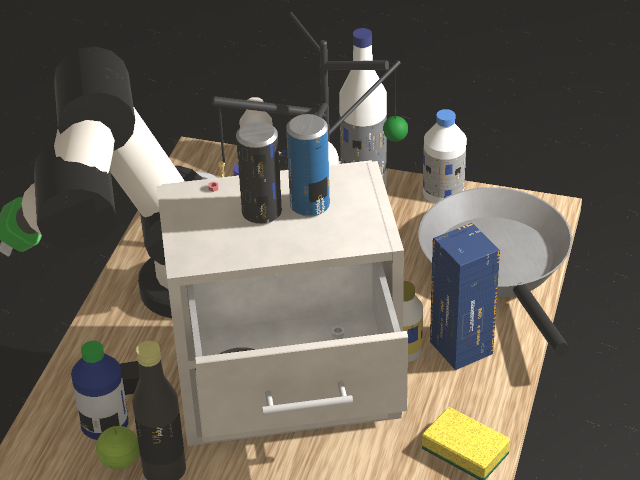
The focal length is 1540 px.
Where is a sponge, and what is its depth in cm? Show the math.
Location: (465, 443)
Edge pixels: (431, 424), (500, 462)
Apparent size = sqrt((500 - 431)^2 + (462 - 424)^2) = 79 px
Actual size ≈ 10.8 cm
Depth = focal length * actual size / apparent size = 1540 * 10.8 / 79 = 210.5 cm
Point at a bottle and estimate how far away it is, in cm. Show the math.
Location: (157, 418)
Edge pixels: (134, 413), (178, 408)
Apparent size = sqrt((178 - 134)^2 + (413 - 408)^2) = 44 px
Actual size ≈ 5.7 cm
Depth = focal length * actual size / apparent size = 1540 * 5.7 / 44 = 199.5 cm
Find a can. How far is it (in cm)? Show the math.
Location: (259, 172)
Edge pixels: (239, 174), (279, 171)
Apparent size = sqrt((279 - 239)^2 + (174 - 171)^2) = 40 px
Actual size ≈ 5.1 cm
Depth = focal length * actual size / apparent size = 1540 * 5.1 / 40 = 196.3 cm
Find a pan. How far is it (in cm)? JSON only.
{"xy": [519, 240], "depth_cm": 246.0}
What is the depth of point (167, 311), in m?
2.33
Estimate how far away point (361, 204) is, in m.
2.05
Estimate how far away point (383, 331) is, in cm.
202.3
